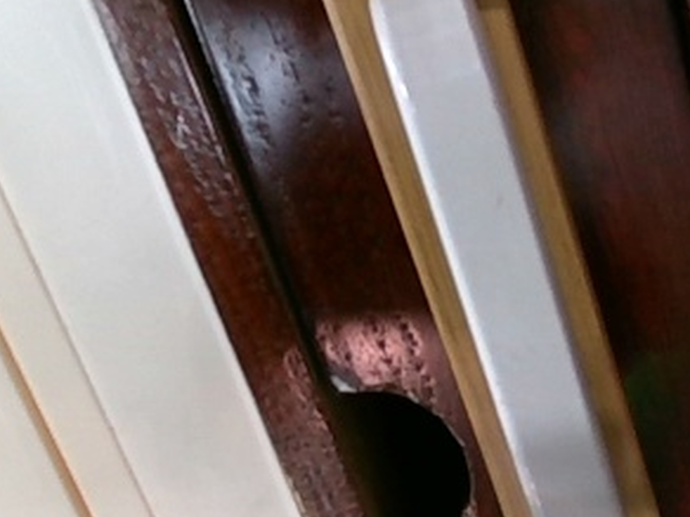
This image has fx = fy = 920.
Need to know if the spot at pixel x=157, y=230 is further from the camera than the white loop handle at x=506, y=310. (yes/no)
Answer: yes
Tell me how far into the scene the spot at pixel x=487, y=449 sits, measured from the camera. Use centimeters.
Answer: roughly 17.5cm
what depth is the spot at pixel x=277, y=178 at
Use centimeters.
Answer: roughly 16.7cm
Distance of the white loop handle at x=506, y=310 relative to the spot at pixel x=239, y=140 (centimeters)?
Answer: roughly 6.0cm
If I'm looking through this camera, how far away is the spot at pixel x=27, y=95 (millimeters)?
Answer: roughly 167mm
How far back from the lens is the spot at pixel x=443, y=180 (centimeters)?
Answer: roughly 13.1cm
